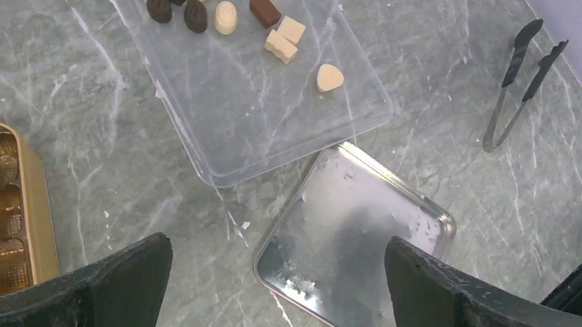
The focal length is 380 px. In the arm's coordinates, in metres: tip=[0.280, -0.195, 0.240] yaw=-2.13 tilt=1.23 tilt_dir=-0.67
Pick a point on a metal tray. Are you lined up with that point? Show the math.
Metal tray: at (355, 207)
Going straight down, the gripper lands at: (212, 288)
Error right in the picture ≈ 0.149 m
Error up in the picture ≈ 0.093 m
Picture right, in the arm's axes = (cos(yaw), sin(yaw)) = (cos(-2.13), sin(-2.13)) = (-0.531, -0.848)
Picture up, in the arm's axes = (-sin(yaw), cos(yaw)) = (0.848, -0.531)
Move = error right * picture right + error up * picture up = 0.149 * (-0.531, -0.848) + 0.093 * (0.848, -0.531) = (0.000, -0.176) m
Goal = tip + move = (0.280, -0.195) + (0.000, -0.176) = (0.280, -0.371) m
Distance to move = sqrt(0.000^2 + (-0.176)^2) = 0.176 m
Lined up (within 0.02 m)? 0.176 >= 0.02, so no
